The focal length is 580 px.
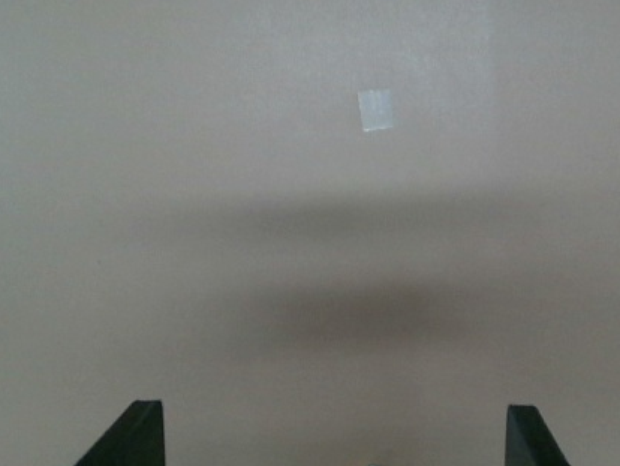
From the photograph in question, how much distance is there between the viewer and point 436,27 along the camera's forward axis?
1.377ft

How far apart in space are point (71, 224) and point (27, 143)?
0.233 feet

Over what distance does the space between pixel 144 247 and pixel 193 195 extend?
0.060 meters

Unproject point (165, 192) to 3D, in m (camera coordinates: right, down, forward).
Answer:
(-0.112, -0.032, 0.470)

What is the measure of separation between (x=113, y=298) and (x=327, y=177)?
201 mm

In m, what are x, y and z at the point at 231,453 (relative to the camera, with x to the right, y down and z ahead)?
(-0.065, 0.185, 0.511)

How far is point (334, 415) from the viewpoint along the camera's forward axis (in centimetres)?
49.3

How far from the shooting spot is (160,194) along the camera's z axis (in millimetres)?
471

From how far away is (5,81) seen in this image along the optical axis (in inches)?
18.36

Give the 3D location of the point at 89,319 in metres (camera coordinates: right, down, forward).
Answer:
(-0.179, 0.070, 0.500)

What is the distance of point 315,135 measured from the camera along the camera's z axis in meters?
0.447

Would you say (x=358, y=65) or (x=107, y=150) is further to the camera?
(x=107, y=150)

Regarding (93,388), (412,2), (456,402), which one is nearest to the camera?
(412,2)

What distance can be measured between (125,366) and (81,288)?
0.241 ft

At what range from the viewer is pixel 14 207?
487 mm

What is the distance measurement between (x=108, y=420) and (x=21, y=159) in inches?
8.89

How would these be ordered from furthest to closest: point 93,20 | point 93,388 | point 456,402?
point 93,388
point 456,402
point 93,20

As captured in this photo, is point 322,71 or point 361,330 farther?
point 361,330

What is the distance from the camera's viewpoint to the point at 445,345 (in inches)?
18.47

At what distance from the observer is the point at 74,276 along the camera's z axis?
1.619 feet

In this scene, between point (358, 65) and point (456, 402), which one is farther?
point (456, 402)

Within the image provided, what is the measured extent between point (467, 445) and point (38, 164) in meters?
0.417

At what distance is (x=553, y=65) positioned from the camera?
1.361 ft
